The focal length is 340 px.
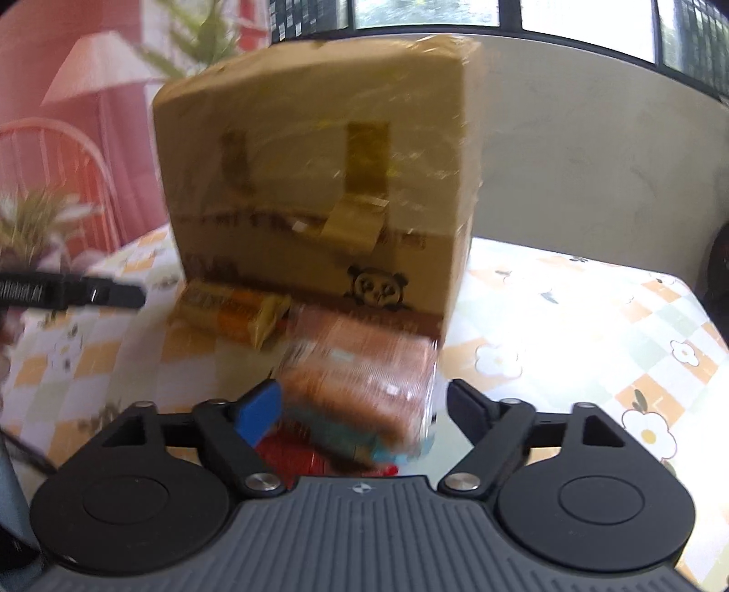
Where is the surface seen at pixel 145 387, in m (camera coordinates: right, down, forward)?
(-0.180, 0.073, 0.233)

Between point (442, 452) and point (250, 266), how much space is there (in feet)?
0.72

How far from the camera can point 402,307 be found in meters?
0.25

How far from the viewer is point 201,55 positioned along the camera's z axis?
54.5 cm

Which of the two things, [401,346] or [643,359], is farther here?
[643,359]

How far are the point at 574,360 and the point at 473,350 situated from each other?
0.09 m

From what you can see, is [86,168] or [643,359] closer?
[643,359]

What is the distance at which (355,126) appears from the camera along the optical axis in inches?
7.63

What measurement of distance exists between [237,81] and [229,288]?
0.18m

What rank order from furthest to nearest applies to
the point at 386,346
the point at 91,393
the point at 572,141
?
the point at 572,141 → the point at 91,393 → the point at 386,346

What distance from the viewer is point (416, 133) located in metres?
0.18

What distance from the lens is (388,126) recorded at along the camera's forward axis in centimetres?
18.7

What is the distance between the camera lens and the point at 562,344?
0.26m

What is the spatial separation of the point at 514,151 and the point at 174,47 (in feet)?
4.13

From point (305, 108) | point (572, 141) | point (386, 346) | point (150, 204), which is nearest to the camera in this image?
point (386, 346)

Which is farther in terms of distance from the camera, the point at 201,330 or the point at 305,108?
the point at 201,330

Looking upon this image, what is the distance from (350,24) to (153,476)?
1792 mm

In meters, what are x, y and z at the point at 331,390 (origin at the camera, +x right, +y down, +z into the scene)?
(-0.011, 0.033, 0.122)

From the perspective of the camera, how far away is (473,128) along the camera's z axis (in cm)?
20.5

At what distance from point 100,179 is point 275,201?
19.25 inches

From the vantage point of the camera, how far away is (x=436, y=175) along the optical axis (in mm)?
193

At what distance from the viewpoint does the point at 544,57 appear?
3.107 ft

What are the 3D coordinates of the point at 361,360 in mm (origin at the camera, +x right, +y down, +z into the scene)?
(0, 24, 135)
